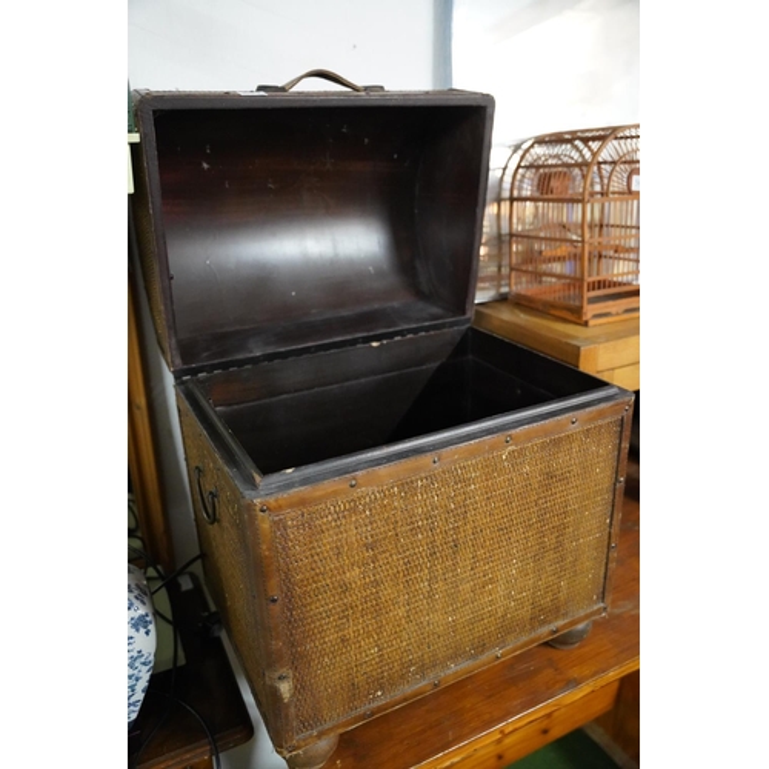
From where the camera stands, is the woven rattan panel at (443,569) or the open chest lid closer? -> woven rattan panel
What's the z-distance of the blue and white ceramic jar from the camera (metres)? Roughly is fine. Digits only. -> 1.3
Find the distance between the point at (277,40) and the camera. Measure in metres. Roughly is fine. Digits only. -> 1.5
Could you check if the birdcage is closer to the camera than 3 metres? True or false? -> True.
